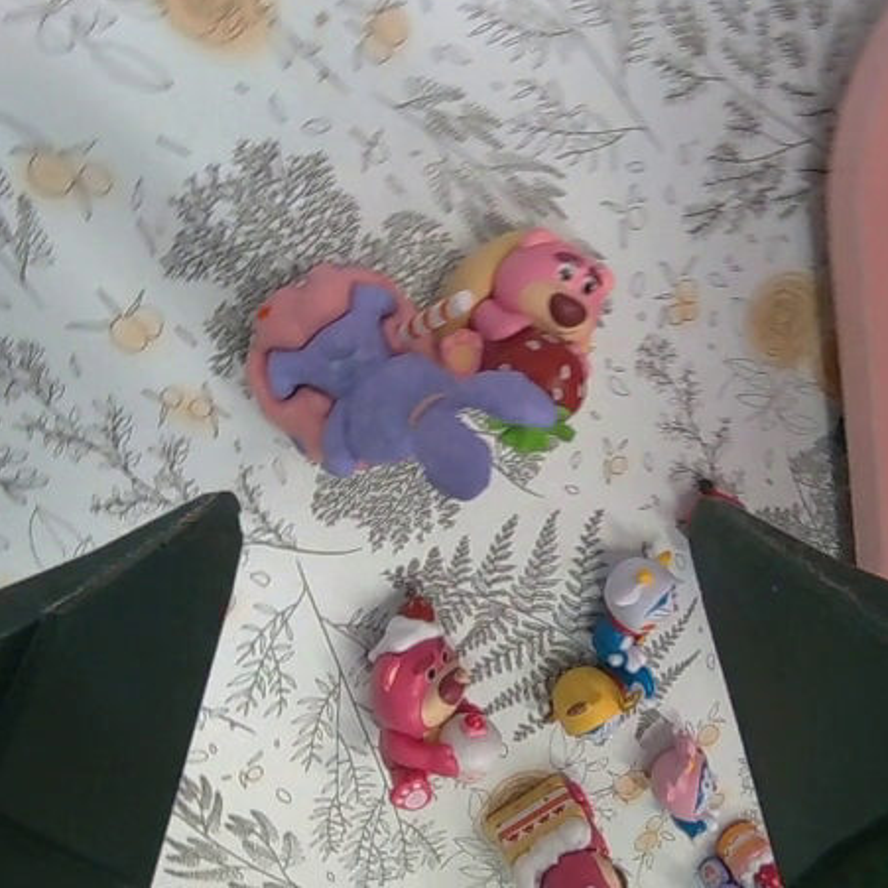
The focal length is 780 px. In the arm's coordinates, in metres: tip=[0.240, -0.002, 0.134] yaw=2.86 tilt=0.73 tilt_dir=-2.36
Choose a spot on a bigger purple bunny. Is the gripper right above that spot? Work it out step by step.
Bigger purple bunny: at (396, 410)
Where the gripper would land: (364, 429)
Offset right in the image ≈ 0.008 m
Offset up in the image ≈ 0.005 m
Image right, in the arm's axes = (cos(yaw), sin(yaw)) = (cos(2.86), sin(2.86)) = (-0.961, 0.278)
Image up, in the arm's axes = (-sin(yaw), cos(yaw)) = (-0.278, -0.961)
Move = offset right × image right + offset up × image up = 0.008 × (-0.961, 0.278) + 0.005 × (-0.278, -0.961) = (-0.009, -0.003) m
Target = tip + move = (0.240, -0.002) + (-0.009, -0.003) = (0.231, -0.005) m
Length of the move = √((-0.009)² + (-0.003)²) = 0.009 m
Lined up (within 0.02 m)? 0.009 < 0.02, so yes
